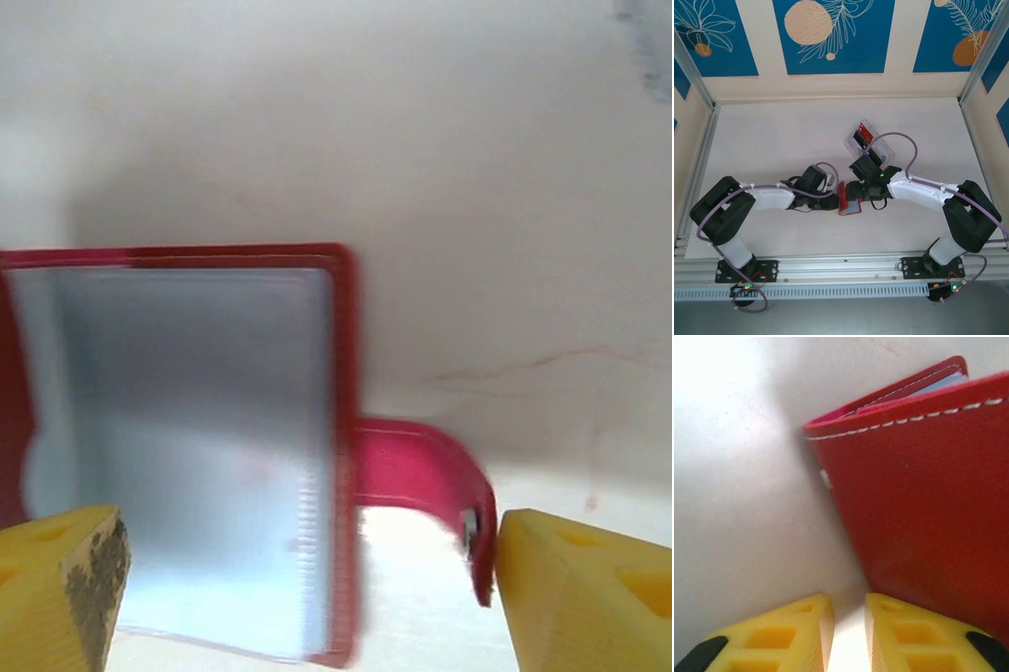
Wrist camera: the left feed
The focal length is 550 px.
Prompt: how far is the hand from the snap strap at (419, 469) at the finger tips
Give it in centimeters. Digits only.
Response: 4

